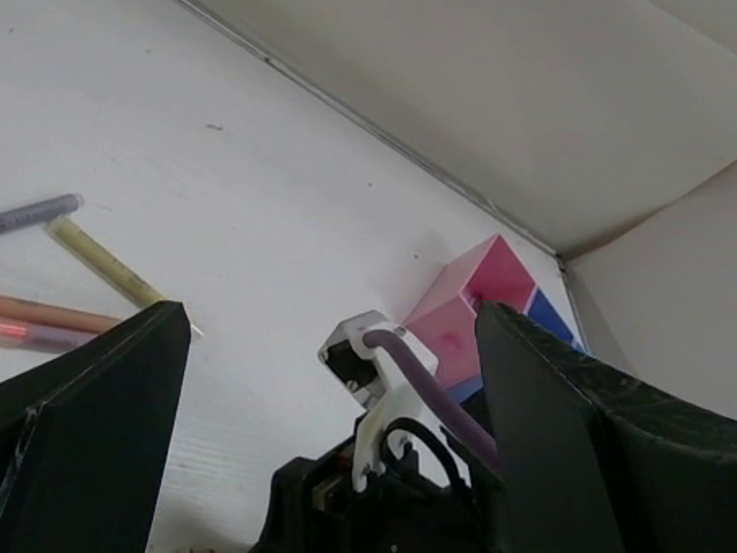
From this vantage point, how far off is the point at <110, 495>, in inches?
I'd say 4 in.
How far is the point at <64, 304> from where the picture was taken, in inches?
About 15 in.
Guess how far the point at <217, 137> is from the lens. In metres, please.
Maybe 0.54 m.
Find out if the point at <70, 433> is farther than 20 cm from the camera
no
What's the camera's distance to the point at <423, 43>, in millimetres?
Roughly 704 mm from the viewpoint.
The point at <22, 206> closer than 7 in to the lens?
no
